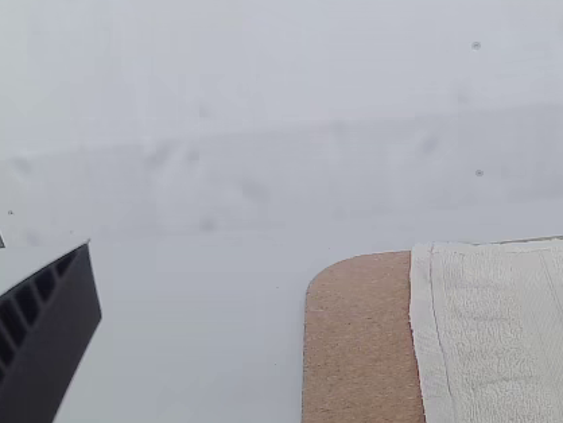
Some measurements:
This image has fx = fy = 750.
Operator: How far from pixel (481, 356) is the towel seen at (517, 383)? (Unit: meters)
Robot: 0.027 meters
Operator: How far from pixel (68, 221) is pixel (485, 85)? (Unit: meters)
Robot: 0.506 meters
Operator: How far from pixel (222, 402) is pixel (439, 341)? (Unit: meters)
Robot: 0.120 meters
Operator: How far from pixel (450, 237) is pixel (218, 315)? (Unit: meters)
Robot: 0.155 meters
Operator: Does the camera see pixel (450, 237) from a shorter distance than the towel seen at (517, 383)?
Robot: no
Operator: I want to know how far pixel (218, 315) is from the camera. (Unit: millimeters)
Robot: 436 millimeters
